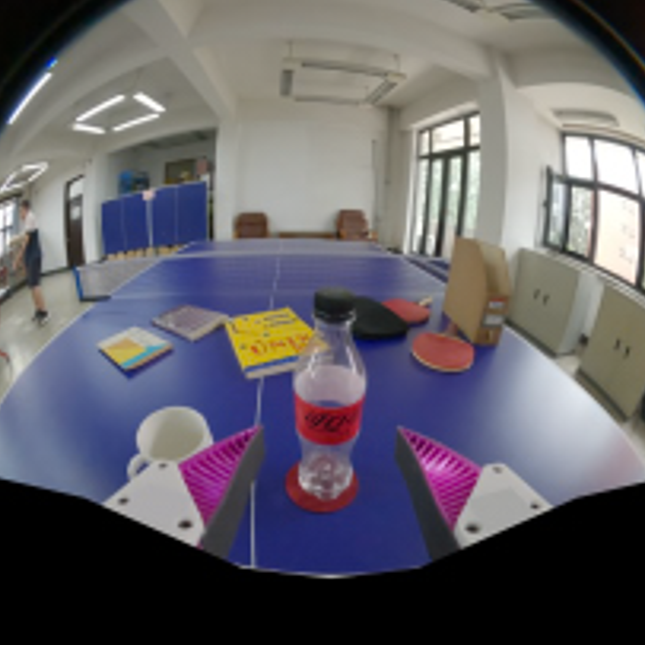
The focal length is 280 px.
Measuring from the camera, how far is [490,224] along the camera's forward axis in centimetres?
254.1

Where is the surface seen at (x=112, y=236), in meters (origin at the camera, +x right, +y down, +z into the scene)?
(-5.043, -2.066, 4.946)

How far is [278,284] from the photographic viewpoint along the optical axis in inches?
42.05

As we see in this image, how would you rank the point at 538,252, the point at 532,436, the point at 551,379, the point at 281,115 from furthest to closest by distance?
the point at 281,115
the point at 538,252
the point at 551,379
the point at 532,436

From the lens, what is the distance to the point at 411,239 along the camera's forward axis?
223.56 inches

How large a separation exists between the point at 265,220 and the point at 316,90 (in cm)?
303.5

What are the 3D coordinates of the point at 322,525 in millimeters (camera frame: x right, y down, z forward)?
(-2, 225, 247)

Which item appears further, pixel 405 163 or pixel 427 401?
pixel 405 163

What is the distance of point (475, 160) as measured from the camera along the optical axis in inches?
129.61

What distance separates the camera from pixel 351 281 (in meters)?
1.133

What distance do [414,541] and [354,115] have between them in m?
6.792

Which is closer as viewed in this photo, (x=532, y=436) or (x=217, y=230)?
(x=532, y=436)

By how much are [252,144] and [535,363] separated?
6.244 metres

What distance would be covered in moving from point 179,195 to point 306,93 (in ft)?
11.220

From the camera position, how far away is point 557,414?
0.381 metres

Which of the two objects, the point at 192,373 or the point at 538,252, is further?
the point at 538,252

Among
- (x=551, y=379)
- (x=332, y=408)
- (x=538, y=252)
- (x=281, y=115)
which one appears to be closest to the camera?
(x=332, y=408)

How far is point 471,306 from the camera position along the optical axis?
0.682 metres

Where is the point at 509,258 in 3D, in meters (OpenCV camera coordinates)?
(2.080, -0.720, 2.522)

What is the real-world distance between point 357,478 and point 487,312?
1.763 ft

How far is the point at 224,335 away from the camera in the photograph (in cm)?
66.3

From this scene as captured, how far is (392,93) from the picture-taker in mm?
3959

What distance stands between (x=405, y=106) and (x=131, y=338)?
6.556m
